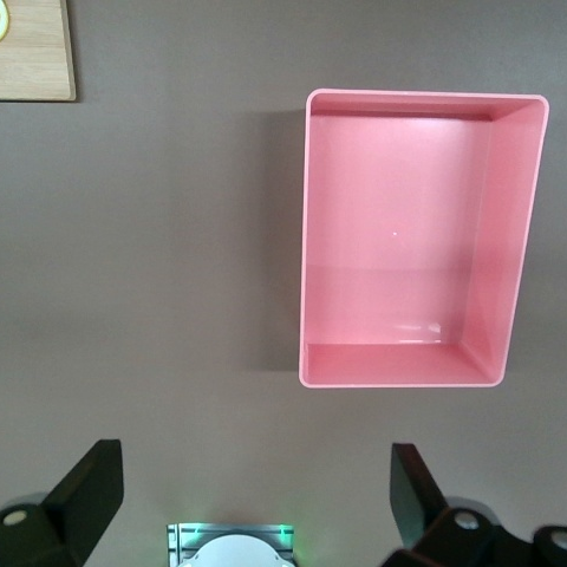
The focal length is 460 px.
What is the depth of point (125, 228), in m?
0.567
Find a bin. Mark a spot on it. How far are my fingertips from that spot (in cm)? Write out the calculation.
Where the fingertips would meet: at (260, 451), depth ≈ 16.4 cm
Bin: at (419, 236), depth ≈ 58.2 cm
Forward = object depth − fingertip depth = 58.2 − 16.4 = 41.8 cm
Right of the fingertips ≈ 17.5 cm
Down from the fingertips ≈ -12.2 cm
Straight-line distance = √(forward² + right² + down²) = √(41.8² + 17.5² + (-12.2)²) = 46.9 cm
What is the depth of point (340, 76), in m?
0.524
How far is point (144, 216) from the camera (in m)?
0.564
